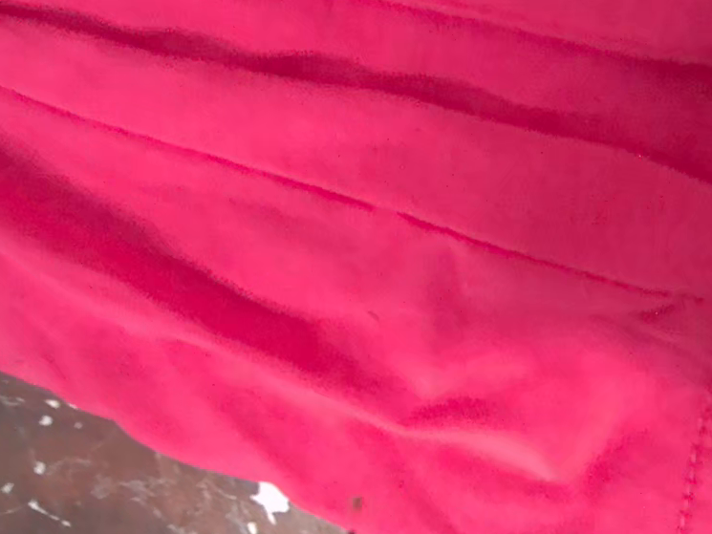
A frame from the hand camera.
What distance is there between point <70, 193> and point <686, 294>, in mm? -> 135
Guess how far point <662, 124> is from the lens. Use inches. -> 4.4
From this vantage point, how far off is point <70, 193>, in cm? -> 16.0
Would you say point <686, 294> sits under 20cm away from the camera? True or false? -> true
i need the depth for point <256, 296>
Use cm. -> 14.8
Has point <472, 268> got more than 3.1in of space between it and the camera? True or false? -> true
